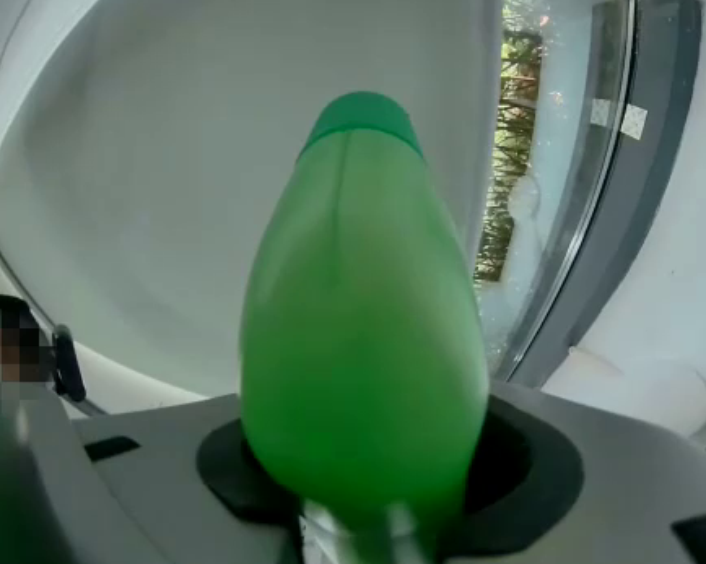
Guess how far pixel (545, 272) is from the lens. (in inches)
19.7 inches.

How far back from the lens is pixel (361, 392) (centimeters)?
5.6 centimeters.

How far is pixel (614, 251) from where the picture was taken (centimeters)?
28.8 centimeters.

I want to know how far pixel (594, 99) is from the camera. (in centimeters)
23.3 centimeters.

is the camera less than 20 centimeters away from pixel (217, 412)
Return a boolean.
True

